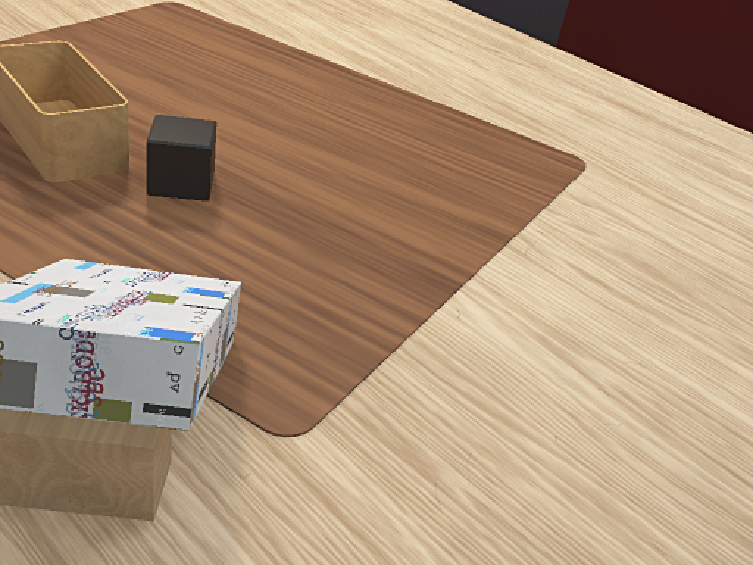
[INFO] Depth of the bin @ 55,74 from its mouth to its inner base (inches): 1.7 in
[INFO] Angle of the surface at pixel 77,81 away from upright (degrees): 0 degrees
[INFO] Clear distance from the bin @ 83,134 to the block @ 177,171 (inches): 0.6 in
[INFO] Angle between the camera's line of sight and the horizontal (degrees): 35 degrees
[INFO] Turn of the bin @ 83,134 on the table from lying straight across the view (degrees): 53 degrees
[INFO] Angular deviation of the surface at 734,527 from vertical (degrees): 90 degrees
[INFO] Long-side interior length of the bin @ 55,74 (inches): 4.2 in
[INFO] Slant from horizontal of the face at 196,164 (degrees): 90 degrees
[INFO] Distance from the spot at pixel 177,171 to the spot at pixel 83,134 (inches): 2.4 in
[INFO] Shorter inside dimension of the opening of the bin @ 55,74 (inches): 2.0 in
